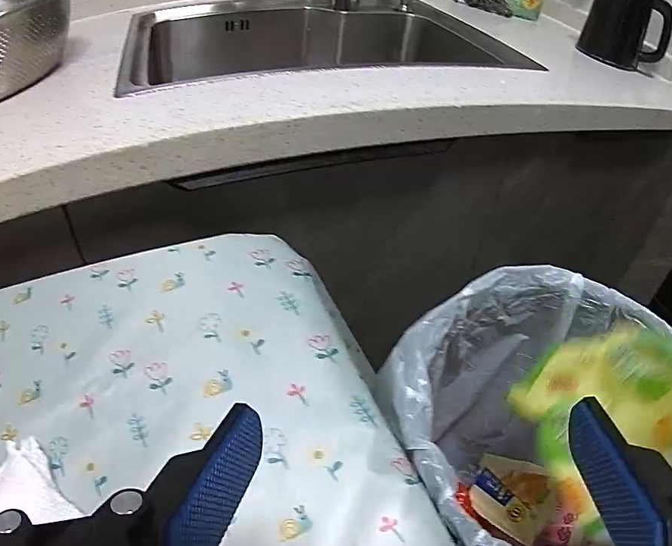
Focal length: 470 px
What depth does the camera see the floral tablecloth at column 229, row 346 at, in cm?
29.6 cm.

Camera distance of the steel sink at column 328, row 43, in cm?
Depth: 80.4 cm.

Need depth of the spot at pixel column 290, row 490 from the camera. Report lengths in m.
0.229 m, roughly.

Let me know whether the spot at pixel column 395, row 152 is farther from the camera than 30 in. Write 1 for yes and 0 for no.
0

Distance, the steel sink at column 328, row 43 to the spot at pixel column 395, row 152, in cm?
About 46.8 cm apart.

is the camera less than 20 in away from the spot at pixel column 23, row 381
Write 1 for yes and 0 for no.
1

